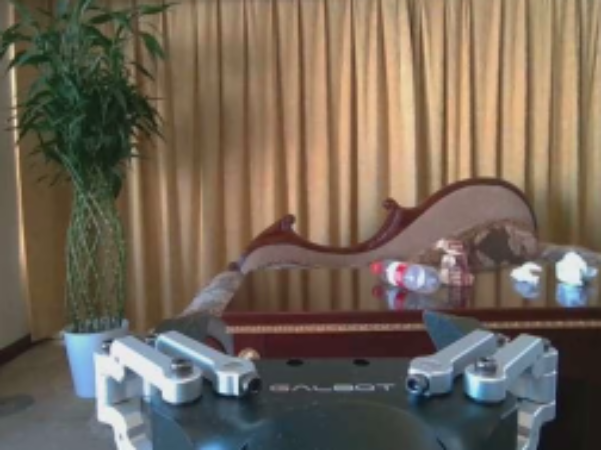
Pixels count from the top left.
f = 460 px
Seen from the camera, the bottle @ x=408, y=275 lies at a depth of one hundred five centimetres.
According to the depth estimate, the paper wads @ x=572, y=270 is one hundred nine centimetres from the camera.
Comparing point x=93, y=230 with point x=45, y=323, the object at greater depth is point x=45, y=323.
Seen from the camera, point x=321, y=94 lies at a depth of two hundred ninety-eight centimetres.
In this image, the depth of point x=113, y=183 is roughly two hundred fifty-three centimetres.
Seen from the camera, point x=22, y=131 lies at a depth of two hundred sixteen centimetres.
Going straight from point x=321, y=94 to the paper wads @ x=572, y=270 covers two hundred nineteen centimetres.
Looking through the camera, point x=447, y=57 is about three hundred one centimetres away.
